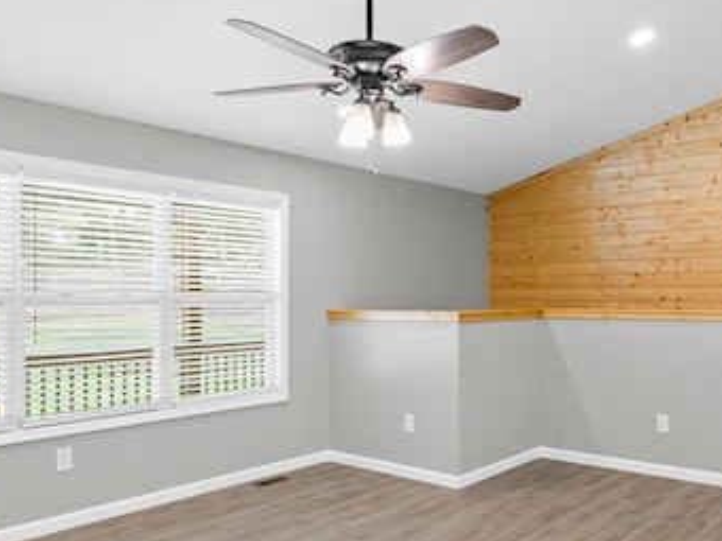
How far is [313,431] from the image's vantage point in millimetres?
5421

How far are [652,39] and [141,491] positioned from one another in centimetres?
425

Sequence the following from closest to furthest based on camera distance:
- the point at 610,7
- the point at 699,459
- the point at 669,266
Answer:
the point at 610,7, the point at 699,459, the point at 669,266

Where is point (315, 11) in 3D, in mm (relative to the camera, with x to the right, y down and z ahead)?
(-206, -1255, 3458)

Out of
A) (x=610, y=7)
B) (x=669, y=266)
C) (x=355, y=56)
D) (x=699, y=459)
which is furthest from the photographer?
(x=669, y=266)

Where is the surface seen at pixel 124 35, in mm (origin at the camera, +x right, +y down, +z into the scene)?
(-1118, -1131, 3545)

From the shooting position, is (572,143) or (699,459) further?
(572,143)

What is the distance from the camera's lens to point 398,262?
6.10m

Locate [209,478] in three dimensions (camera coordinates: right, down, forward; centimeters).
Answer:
(-99, 139, 477)

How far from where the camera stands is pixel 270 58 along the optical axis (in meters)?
3.86

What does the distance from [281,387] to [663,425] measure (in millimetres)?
2801

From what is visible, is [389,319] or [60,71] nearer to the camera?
[60,71]

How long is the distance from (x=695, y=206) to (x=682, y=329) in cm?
145

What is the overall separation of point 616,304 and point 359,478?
2817 mm

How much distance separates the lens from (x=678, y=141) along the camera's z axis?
5.67 meters

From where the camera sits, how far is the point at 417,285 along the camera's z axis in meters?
6.26

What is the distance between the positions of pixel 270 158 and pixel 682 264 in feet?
11.5

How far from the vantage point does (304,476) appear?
5.05 metres

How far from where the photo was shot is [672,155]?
5.71 meters

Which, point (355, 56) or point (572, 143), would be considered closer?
point (355, 56)

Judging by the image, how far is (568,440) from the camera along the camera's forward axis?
5235mm

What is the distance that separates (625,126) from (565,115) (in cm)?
76

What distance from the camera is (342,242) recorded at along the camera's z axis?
224 inches
